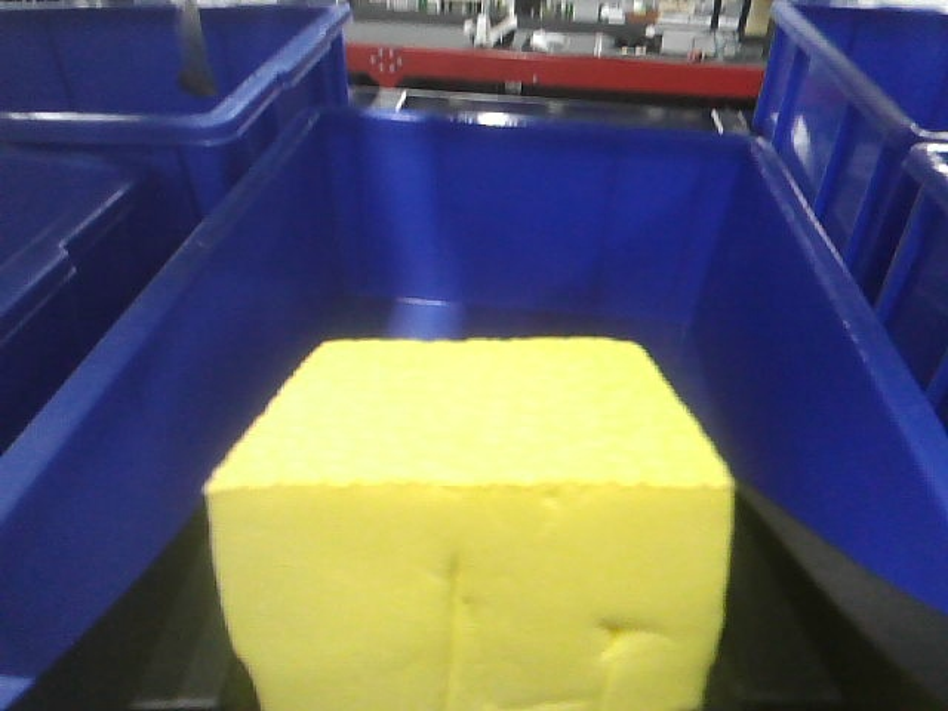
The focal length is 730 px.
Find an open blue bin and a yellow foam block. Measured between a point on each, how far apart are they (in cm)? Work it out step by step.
Open blue bin: at (134, 402), depth ≈ 32.7 cm
Yellow foam block: at (470, 519), depth ≈ 7.5 cm
Offset in the image plane ≈ 15.0 cm
Depth offset = 32.7 - 7.5 = 25.2 cm
Total distance = √(offset in the image plane² + depth offset²) = √(15.0² + 25.2²) = 29.3 cm
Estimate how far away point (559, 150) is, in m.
0.573
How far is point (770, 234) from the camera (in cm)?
46.9
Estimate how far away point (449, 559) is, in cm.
7.7
